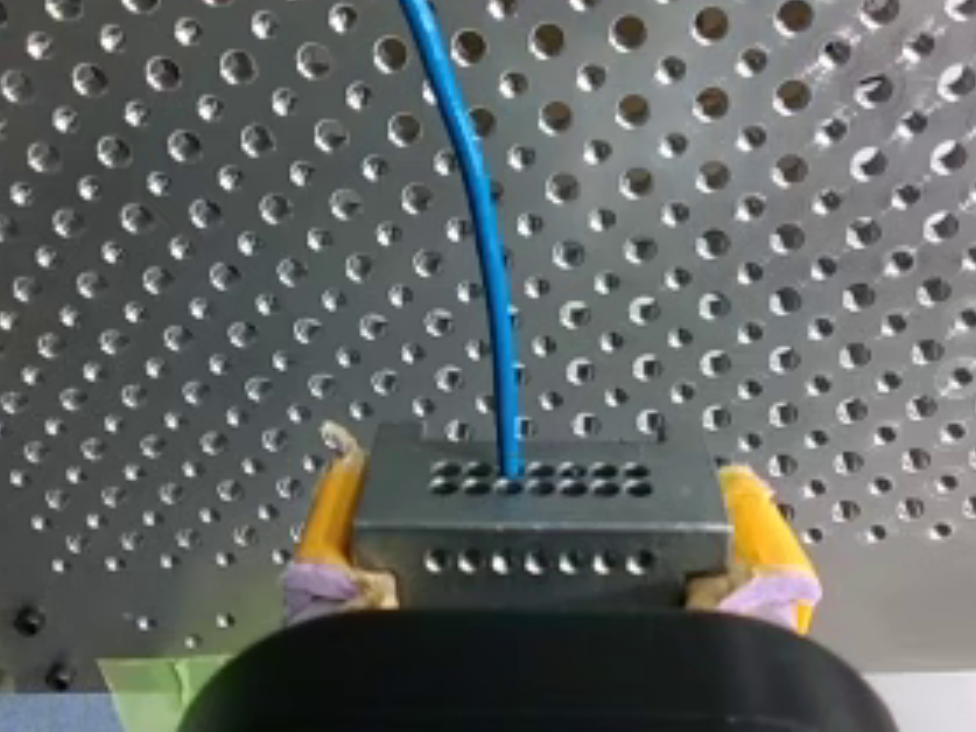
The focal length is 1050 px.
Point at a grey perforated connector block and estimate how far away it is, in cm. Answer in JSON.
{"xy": [536, 537], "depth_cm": 11.5}
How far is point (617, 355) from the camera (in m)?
0.314
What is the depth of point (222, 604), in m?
0.381
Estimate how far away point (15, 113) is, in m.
0.282
